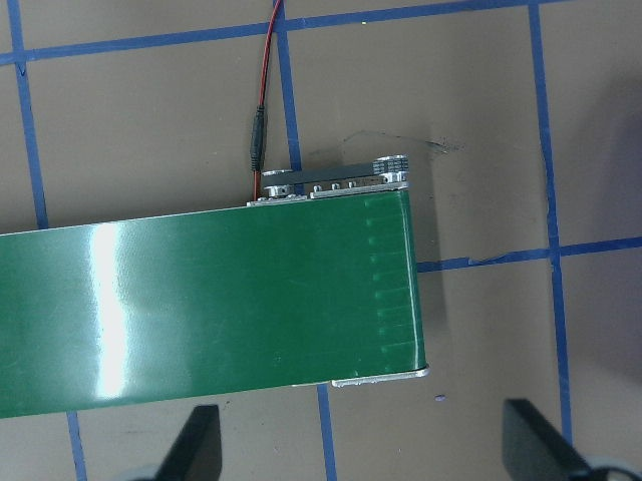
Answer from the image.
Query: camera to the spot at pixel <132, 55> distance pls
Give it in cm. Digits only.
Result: 42.8
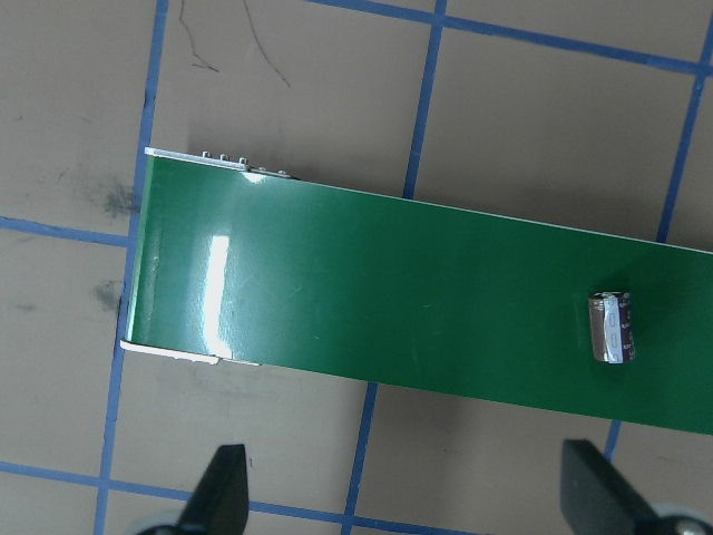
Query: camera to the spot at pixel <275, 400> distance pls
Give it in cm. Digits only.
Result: 49.4
